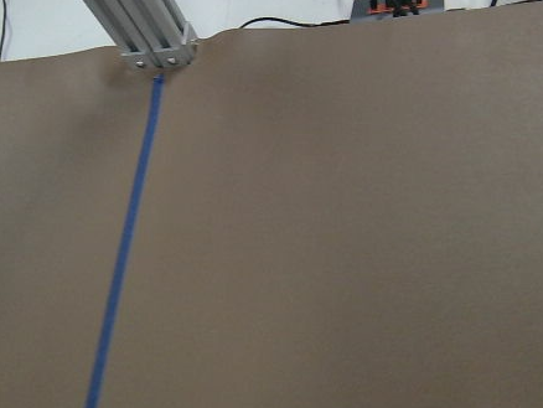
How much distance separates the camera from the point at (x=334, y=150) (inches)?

18.1

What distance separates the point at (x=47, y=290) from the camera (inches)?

18.7

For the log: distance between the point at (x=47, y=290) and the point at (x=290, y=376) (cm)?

22.1

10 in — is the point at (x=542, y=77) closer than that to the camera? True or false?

false

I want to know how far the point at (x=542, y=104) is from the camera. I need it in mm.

432

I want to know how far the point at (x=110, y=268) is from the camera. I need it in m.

0.469

